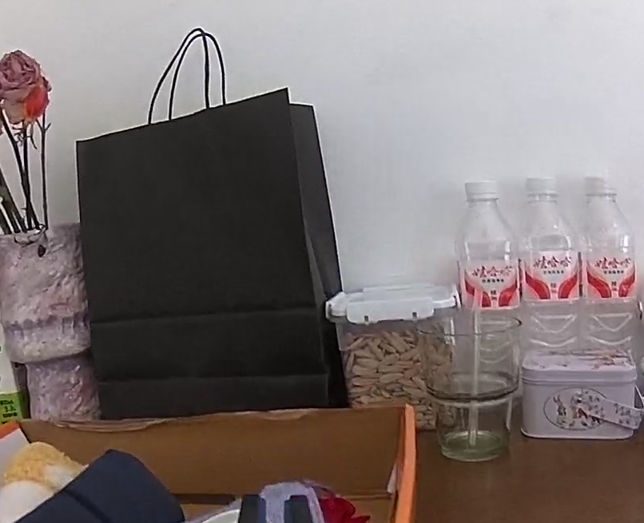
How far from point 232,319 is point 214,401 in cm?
8.5

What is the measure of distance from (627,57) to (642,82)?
0.102 feet

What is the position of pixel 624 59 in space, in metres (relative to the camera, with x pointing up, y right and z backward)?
(0.231, 0.327, -0.561)

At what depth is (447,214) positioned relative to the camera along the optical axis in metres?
0.618

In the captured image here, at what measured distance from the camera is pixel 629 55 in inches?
22.04

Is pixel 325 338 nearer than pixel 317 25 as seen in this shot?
Yes

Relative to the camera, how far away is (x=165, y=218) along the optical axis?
0.572 m

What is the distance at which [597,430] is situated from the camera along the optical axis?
1.512 feet

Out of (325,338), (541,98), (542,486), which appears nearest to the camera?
(542,486)

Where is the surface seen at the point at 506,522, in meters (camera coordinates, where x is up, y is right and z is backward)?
(-0.166, 0.125, -0.350)

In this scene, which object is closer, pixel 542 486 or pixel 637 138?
pixel 542 486

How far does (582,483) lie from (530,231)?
0.859 feet

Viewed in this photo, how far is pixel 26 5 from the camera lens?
2.313 feet

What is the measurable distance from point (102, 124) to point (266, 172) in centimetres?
28.6

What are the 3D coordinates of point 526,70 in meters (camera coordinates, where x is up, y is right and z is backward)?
(0.209, 0.217, -0.587)

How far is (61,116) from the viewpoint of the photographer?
0.706 meters

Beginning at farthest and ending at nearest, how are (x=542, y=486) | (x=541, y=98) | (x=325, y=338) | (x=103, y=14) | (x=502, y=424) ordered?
(x=103, y=14) > (x=541, y=98) > (x=325, y=338) > (x=502, y=424) > (x=542, y=486)

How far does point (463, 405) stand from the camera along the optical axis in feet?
1.511

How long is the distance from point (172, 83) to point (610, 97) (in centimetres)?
48.1

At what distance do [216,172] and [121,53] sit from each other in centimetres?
26.3

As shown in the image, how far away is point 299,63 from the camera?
63.7cm

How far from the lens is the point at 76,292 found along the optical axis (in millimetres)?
619
